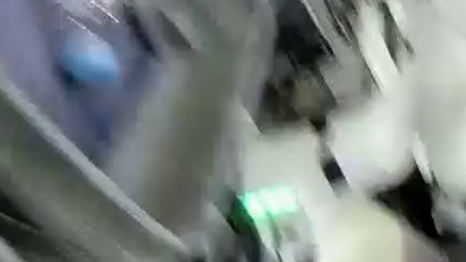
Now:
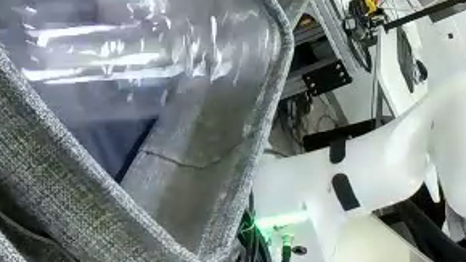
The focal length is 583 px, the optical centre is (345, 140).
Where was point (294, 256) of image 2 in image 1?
[285, 239]
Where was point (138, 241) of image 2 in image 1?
[118, 223]
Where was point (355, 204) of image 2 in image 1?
[345, 186]
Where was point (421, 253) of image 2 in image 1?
[413, 231]
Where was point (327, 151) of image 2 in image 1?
[314, 132]
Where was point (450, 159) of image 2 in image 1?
[438, 138]
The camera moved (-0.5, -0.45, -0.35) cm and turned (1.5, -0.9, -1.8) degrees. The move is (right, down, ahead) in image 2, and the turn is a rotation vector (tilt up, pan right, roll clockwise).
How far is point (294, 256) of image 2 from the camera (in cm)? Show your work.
In image 1: (285, 239)
Lens distortion: small
With the camera's turn undone = (285, 239) rotated by (-1.5, 0.9, 1.8) degrees = (291, 253)
Shift in x = 291 - 294 = -3 px, too small to triangulate
Depth by eye: about 87.7 cm
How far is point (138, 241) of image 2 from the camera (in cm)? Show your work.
In image 1: (118, 223)
Lens distortion: too large to triangulate
Depth by eye: about 26.6 cm
